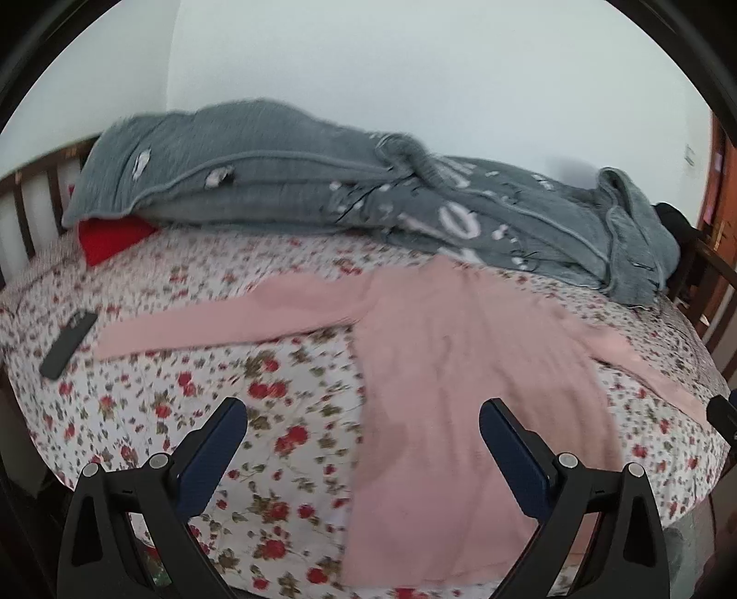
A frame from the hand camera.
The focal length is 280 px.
Between the grey blanket @ (323, 194) and point (513, 215), what's the distance in millimeters?

410

Point to a pink sweater.

(442, 369)

